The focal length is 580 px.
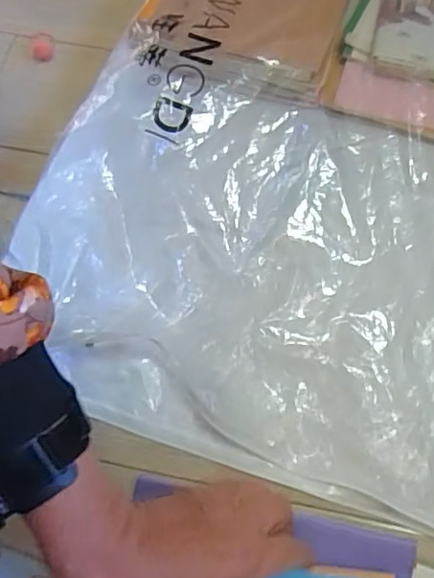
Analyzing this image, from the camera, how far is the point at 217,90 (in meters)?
0.51

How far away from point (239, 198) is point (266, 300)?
0.301ft

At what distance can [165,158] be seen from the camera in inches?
19.62

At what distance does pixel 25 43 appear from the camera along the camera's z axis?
0.64 m

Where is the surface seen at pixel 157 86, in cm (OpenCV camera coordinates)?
(-4.9, -18.0, 50.8)

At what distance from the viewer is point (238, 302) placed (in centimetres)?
49.8

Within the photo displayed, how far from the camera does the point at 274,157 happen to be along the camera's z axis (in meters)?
0.50

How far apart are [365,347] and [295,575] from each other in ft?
0.58

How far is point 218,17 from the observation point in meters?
0.53

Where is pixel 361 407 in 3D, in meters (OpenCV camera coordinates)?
(0.120, 0.095, 0.469)

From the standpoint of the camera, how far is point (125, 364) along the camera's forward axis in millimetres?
510

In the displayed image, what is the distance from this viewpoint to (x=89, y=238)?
49.4 centimetres

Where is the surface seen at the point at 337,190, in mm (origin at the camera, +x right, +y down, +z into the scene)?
(111, -91, 507)

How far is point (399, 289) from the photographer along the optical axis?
48.5cm

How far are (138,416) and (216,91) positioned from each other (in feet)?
0.94

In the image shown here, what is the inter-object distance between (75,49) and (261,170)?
266 mm

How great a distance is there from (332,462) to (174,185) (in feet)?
0.86

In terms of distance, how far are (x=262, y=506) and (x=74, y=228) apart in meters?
0.26
